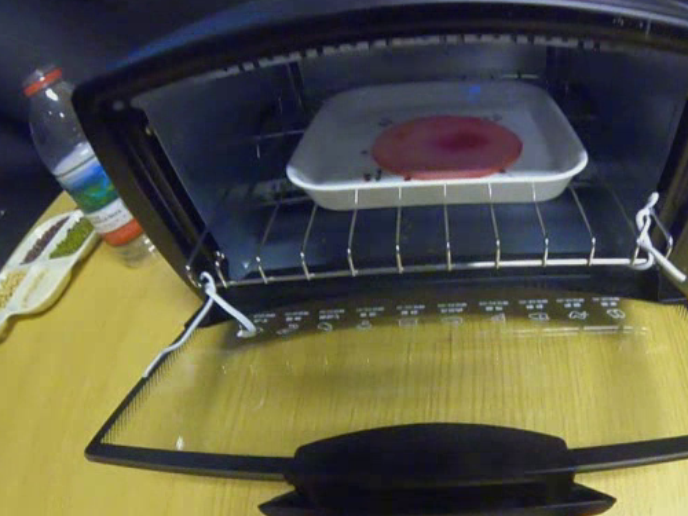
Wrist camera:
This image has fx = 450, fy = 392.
Operator: What is the true 3D distance from point <658, 407> to point <267, 418>?
Robot: About 20.6 cm.
Operator: distance camera point <235, 365>
Robot: About 25.1 cm.
Operator: the depth at point <354, 343>?
Robot: About 24.5 cm.
Operator: From the camera, how far is point <658, 407>?
Robot: About 17.4 cm.
Operator: What is the depth separation between point <624, 436> and point <267, 418>, the farther of the two?
Robot: About 5.2 cm.
